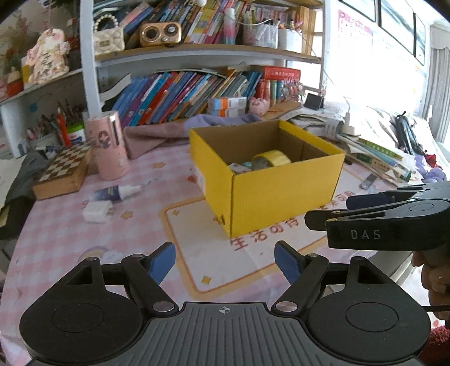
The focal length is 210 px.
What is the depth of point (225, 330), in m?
0.051
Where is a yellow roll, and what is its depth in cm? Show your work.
Pixel: (274, 158)
Endpoints: (251, 162), (286, 155)
Apparent size = sqrt((286 - 251)^2 + (162 - 155)^2) = 36 px
Real size ≈ 7.4 cm
Depth = focal length * real size / apparent size = 210 * 7.4 / 36 = 43.2 cm
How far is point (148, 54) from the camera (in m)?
0.567
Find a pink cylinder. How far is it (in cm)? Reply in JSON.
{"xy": [103, 129], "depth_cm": 40.6}
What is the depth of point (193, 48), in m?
0.575
